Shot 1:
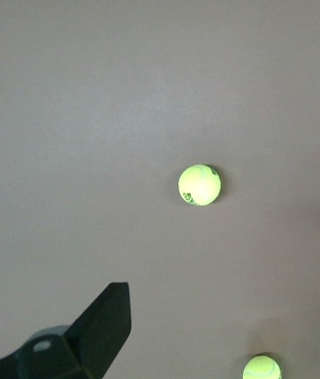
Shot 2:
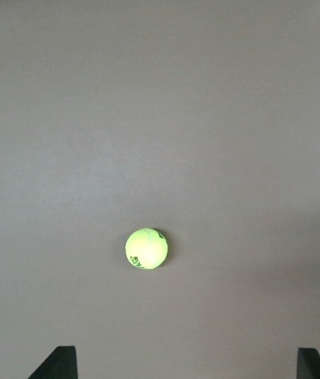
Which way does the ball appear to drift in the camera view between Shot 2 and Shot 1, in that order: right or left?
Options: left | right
right
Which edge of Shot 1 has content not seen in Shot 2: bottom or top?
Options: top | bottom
bottom
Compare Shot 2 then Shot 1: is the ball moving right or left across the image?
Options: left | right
right
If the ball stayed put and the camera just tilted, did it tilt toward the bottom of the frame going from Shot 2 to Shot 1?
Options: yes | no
yes
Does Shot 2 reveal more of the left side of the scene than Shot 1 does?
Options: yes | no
no
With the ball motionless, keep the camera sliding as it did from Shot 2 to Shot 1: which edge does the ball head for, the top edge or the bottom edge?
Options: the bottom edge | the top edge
the top edge
